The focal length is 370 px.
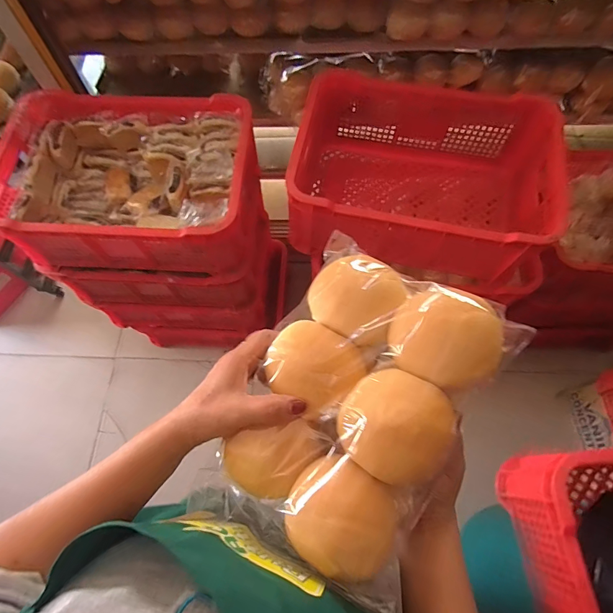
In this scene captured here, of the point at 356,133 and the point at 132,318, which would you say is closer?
the point at 356,133

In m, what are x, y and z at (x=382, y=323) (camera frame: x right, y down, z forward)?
(0.064, 0.016, 0.312)

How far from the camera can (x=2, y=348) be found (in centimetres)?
136.6

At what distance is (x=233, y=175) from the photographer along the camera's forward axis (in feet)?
2.50

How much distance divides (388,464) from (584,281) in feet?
3.01

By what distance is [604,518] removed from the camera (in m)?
0.53

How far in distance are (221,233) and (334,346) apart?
18.53 inches

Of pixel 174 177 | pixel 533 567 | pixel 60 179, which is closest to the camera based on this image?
pixel 533 567

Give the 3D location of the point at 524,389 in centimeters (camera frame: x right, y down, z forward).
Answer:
(79.6, 31.2, 134.2)

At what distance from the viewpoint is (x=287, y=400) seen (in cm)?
30.1

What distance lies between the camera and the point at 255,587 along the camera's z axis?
0.683ft

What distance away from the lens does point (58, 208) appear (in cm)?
89.6

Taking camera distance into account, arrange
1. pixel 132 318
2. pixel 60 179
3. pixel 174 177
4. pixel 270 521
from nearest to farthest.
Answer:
pixel 270 521, pixel 174 177, pixel 60 179, pixel 132 318

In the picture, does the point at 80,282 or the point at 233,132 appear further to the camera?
the point at 80,282

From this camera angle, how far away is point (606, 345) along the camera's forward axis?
120.4 centimetres

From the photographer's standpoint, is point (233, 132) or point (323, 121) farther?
point (323, 121)

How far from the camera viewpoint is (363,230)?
75.2cm

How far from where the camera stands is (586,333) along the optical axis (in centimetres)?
122.2

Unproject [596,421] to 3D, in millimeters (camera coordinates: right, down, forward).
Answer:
(856, 345, 1083)

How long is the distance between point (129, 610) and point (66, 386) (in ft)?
4.69

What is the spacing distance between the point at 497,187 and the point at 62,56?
1084 millimetres

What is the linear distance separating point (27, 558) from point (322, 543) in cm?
22.6

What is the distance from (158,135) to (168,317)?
48.9 cm
